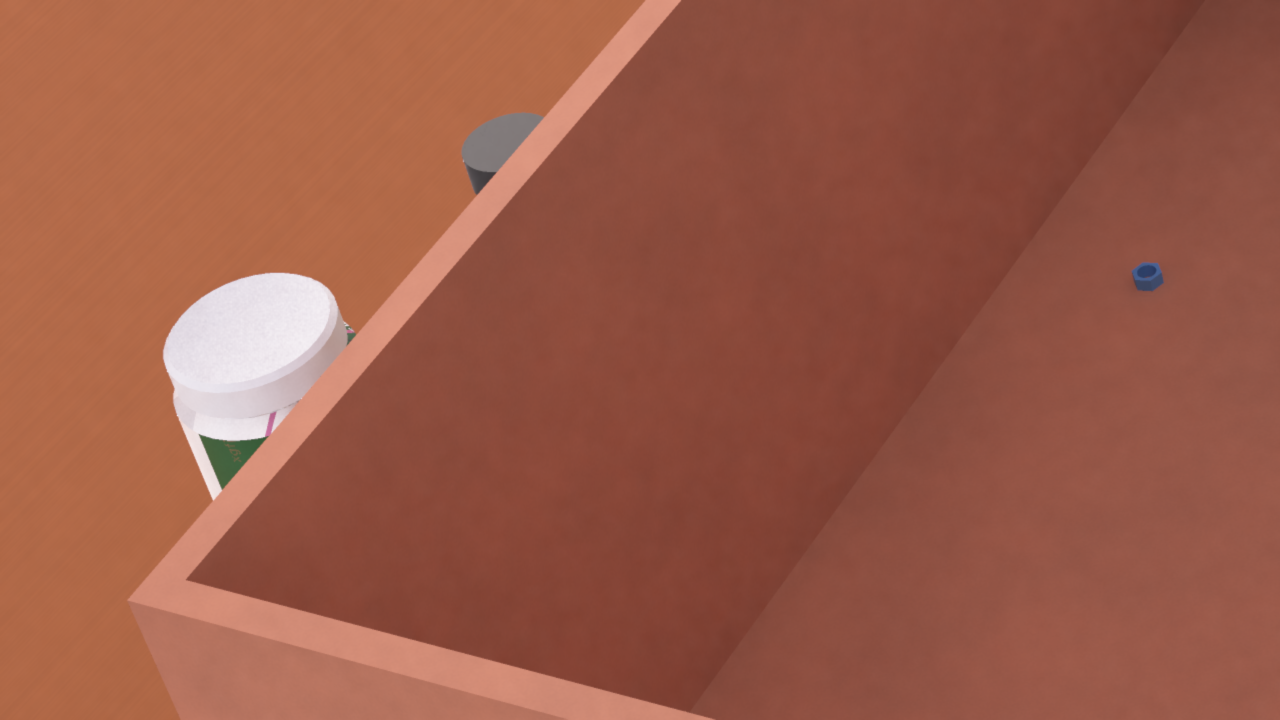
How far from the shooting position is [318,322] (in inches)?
49.62

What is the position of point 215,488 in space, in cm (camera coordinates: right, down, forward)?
(-13.8, 4.2, 128.3)

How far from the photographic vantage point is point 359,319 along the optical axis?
1938 millimetres

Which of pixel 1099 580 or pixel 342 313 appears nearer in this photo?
pixel 1099 580

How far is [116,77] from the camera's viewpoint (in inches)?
69.46

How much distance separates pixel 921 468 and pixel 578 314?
202 mm

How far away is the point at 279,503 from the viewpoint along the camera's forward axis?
1084mm

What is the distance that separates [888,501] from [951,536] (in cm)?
3.1

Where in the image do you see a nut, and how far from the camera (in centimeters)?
[1146,272], 139.7 centimeters

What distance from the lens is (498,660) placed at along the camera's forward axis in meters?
1.188

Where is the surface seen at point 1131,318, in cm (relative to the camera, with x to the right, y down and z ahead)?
(17.2, -1.4, 138.3)

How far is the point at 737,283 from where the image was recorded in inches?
49.81

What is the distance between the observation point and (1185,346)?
1.365m

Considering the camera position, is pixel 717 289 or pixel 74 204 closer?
pixel 717 289

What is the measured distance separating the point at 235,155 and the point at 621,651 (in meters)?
0.649

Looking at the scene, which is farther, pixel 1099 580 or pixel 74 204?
pixel 74 204

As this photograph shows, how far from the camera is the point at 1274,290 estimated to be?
1376 millimetres

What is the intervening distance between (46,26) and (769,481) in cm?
54.7
